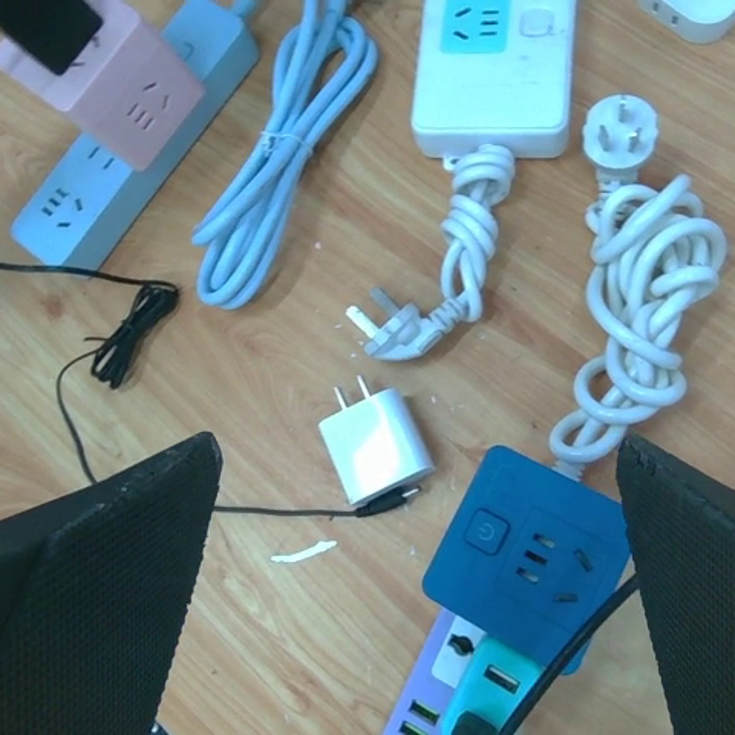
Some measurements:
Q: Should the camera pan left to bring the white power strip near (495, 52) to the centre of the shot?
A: no
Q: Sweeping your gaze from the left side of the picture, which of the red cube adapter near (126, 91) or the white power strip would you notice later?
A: the white power strip
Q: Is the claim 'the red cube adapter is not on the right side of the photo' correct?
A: yes
